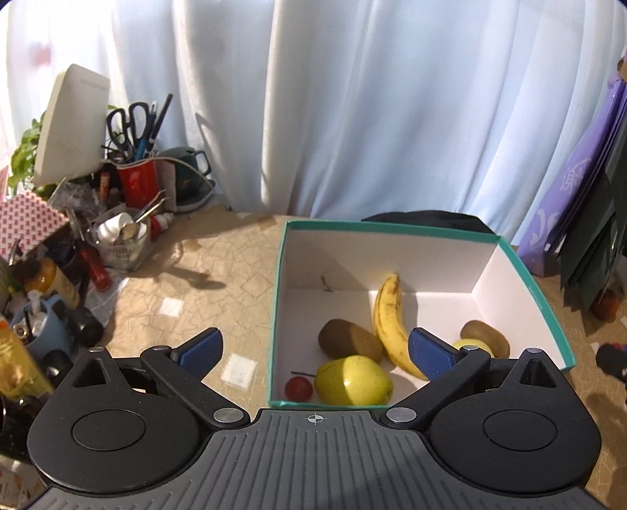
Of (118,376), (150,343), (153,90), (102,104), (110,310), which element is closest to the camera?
(118,376)

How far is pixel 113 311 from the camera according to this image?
341 mm

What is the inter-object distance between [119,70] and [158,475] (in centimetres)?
67.9

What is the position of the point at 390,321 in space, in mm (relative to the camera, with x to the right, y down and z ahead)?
(85, 69, 315)

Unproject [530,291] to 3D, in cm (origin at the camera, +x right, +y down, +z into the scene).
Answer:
(25.2, 3.7, 27.2)

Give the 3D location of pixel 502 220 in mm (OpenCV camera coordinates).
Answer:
(455, -93, 601)

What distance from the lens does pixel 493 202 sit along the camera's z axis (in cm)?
57.8

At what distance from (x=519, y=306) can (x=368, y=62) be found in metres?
0.432

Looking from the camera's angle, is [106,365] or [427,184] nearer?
[106,365]

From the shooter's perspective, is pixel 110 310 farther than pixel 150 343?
Yes

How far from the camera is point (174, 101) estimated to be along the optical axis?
0.488 metres

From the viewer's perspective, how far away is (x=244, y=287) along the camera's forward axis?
1.272 feet

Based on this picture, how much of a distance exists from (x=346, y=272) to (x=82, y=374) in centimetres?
32.9

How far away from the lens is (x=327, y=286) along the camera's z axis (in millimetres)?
388

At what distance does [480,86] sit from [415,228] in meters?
0.359

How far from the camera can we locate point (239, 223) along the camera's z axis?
1.642ft

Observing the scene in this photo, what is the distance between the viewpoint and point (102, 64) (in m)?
0.406

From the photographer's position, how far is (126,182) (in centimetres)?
40.9

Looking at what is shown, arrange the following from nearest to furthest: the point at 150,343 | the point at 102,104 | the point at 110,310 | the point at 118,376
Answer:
the point at 118,376 < the point at 150,343 < the point at 110,310 < the point at 102,104

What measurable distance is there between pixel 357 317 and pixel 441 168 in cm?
38.7

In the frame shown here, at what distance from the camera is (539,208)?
1.305ft

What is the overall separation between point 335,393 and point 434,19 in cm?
56.6
